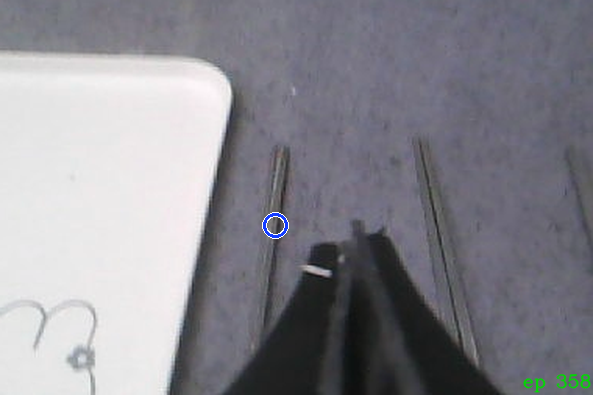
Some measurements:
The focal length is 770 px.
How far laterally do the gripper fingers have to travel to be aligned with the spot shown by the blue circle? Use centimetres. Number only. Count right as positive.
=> -3.6
